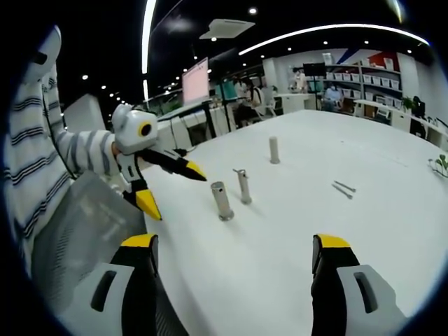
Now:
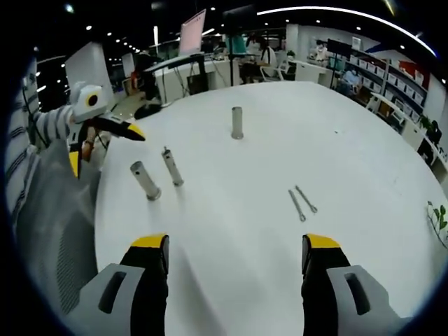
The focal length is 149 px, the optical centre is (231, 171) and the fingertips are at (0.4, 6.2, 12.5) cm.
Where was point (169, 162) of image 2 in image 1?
[244, 180]
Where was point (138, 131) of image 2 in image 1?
[197, 170]
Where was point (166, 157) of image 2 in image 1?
[242, 176]
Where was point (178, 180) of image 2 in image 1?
[247, 198]
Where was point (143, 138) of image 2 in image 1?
[202, 177]
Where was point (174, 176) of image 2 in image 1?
[245, 194]
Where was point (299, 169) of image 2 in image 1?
[331, 170]
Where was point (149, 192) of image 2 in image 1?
[224, 213]
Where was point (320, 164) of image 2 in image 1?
[343, 163]
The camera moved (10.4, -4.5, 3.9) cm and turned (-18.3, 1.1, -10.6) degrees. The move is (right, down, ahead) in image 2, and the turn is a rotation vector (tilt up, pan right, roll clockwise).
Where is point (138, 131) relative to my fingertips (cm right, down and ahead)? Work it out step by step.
Match in image 1: (197, 170)
Lens distortion: too large to triangulate
Depth by eye ≈ 25.2 cm
Right of the camera ≈ -18.7 cm
Down from the camera ≈ -8.0 cm
From the fingertips = (right, down, depth) − fingertips = (-18.7, -8.0, 25.2) − (0.4, 6.2, 12.5) = (-19.1, -14.2, 12.7) cm
Is that point where the fingertips would close? no
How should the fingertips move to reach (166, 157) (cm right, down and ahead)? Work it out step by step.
Match in image 1: (242, 176)
Lens distortion: small
Without the rotation = (242, 176) rotated by (18.3, -1.1, 10.6) degrees = (243, 129)
Disparity in x = 243 − 166 = 77 px
Pixels from centre = 243 − 231 = 12 px
Depth = (focal length × move right − pixels from centre × move ahead) / disparity = (149 × 10.4 − 12 × 3.9) / 77 = (1549.6 − 46.8) / 77 = 1502.8 / 77 = 19.5 cm
Right of the camera ≈ -9.1 cm
Down from the camera ≈ -1.9 cm
From the fingertips = (right, down, depth) − fingertips = (-9.1, -1.9, 19.5) − (0.4, 6.2, 12.5) = (-9.5, -8.1, 7.0) cm
Is that point where the fingertips would close? no
